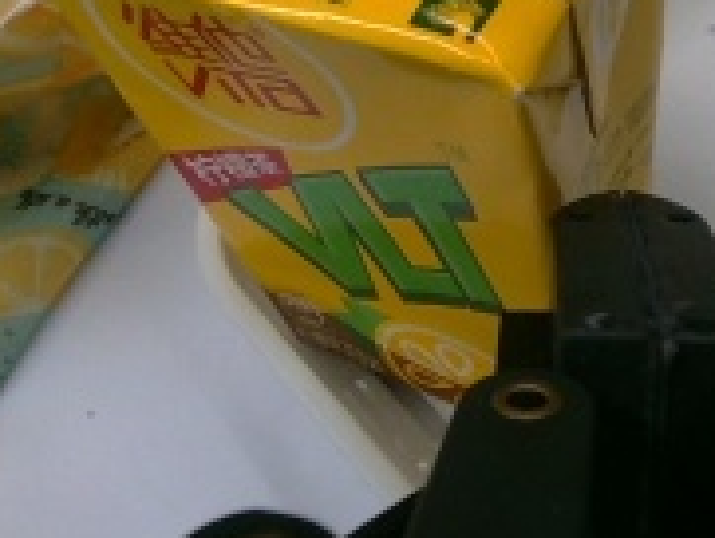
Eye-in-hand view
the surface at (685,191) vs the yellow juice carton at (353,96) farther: The surface at (685,191)
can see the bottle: Nope
